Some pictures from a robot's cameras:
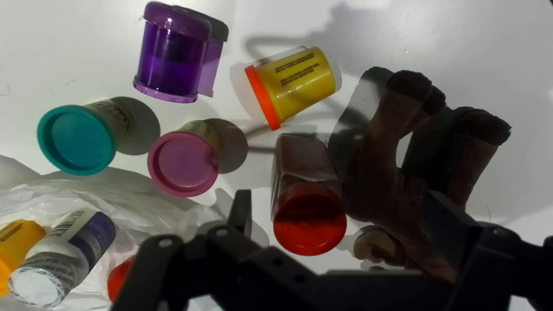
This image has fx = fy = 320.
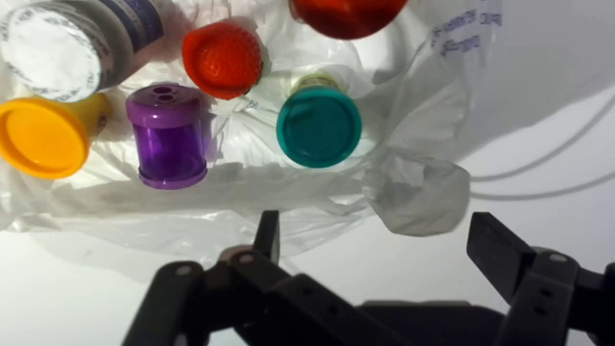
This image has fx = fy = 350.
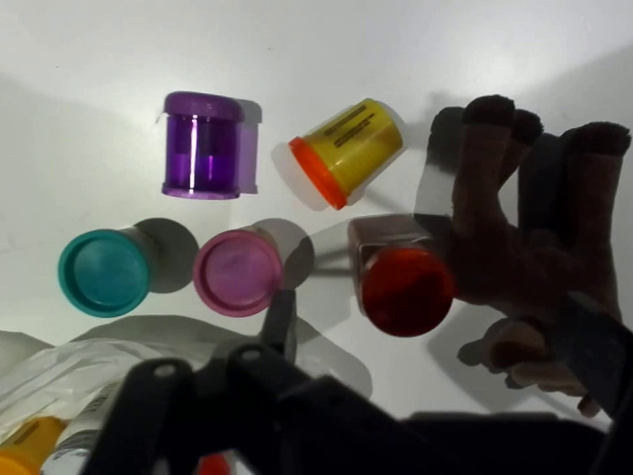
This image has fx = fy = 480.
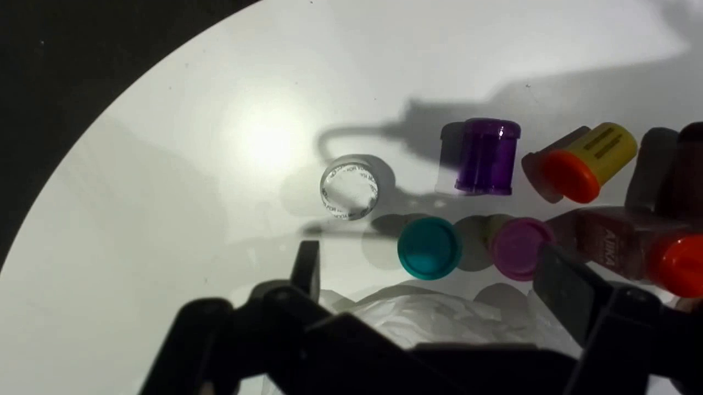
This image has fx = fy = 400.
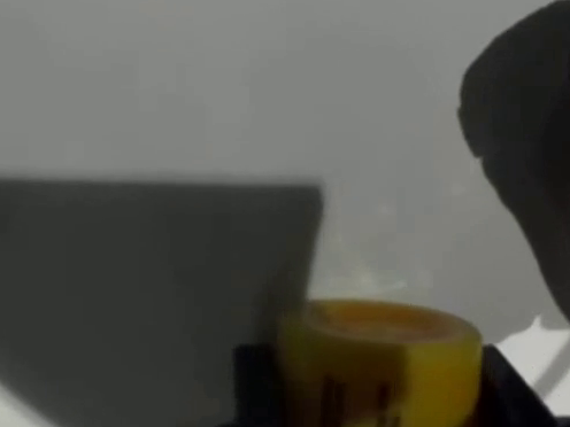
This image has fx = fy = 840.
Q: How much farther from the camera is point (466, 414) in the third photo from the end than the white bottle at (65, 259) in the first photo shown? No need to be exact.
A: 119 mm
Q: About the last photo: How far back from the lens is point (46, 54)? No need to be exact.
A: ~149 mm
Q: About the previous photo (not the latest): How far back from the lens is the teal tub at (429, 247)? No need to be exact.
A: ~320 mm
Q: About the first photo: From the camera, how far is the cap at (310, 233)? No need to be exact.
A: ~187 mm
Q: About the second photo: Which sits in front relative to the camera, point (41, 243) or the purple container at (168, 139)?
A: The purple container at (168, 139)
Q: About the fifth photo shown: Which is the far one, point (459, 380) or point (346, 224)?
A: Point (346, 224)
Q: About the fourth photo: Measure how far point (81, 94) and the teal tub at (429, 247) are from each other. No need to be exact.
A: ~1101 mm
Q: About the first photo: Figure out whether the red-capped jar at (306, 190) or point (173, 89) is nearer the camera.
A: The red-capped jar at (306, 190)
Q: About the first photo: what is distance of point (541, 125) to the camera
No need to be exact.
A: ~278 mm
